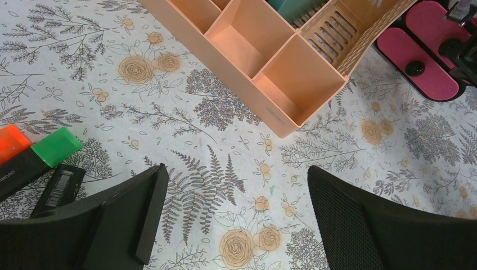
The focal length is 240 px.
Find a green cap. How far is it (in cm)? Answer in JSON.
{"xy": [60, 144], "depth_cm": 22.4}
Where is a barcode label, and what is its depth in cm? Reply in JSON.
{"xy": [60, 187], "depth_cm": 21.4}
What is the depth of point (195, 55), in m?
0.326
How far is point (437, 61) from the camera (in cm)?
42.5
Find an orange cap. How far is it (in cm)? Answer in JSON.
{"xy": [15, 143], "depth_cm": 21.3}
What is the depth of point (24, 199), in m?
0.213
